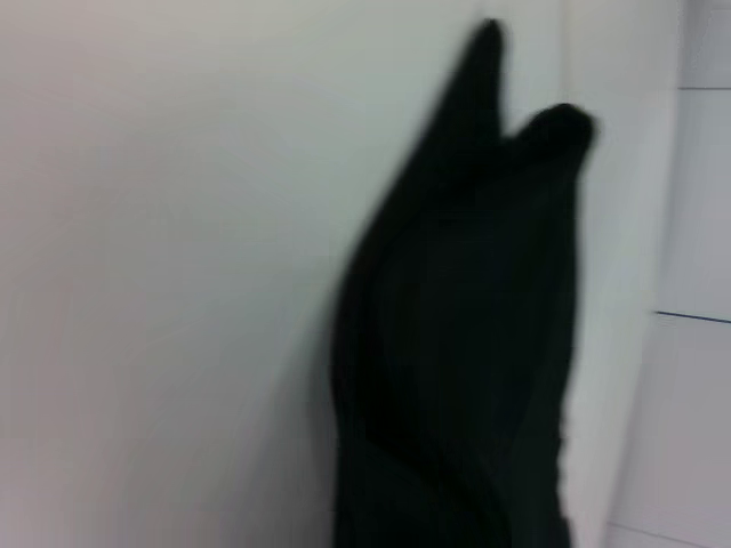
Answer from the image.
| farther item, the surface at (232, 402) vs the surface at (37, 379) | The surface at (232, 402) |
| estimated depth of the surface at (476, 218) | 210 mm |
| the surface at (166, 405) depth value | 125 mm |
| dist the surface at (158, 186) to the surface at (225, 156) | 18 mm |
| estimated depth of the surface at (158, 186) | 115 mm |
